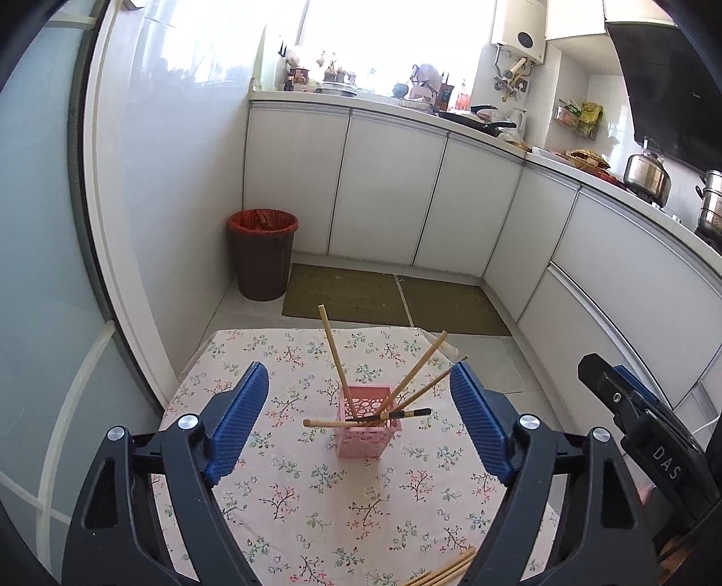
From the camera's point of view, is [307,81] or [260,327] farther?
[307,81]

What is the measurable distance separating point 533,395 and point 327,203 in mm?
1125

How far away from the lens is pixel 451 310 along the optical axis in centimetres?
122.2

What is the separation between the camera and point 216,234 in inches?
33.64

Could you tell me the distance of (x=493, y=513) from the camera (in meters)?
0.30

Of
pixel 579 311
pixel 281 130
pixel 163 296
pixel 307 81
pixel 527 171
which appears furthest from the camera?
pixel 307 81

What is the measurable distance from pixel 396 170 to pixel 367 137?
183 millimetres

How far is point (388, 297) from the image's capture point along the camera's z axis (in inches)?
47.96

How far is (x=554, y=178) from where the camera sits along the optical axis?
840 mm

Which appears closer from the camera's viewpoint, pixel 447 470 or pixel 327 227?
pixel 447 470

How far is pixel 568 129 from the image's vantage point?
1060 mm

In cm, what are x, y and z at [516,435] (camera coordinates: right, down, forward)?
(4.9, 4.4, 6.9)

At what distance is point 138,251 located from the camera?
423mm

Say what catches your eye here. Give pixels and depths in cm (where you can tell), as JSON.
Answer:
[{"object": "floral tablecloth", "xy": [316, 492], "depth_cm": 31.5}, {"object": "pink perforated holder", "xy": [367, 422], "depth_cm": 34.0}, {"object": "dark chopstick", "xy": [409, 413]}, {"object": "red liner", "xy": [280, 222]}]

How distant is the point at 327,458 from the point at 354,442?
64 mm

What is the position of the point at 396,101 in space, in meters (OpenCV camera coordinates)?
(0.201, -1.105, 1.305)

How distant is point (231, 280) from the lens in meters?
1.09

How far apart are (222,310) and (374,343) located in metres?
0.67
